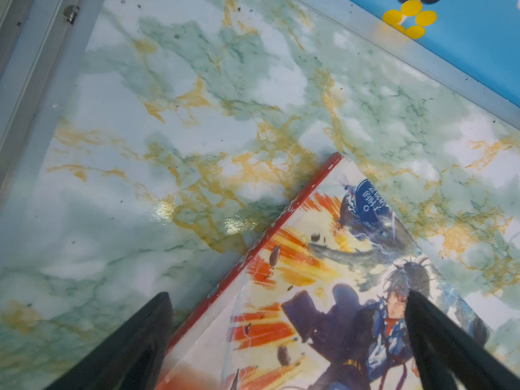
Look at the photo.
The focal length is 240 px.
Distance from the claw tips to the colourful anime cover at (x=297, y=327) is estimated at 4.5 cm.
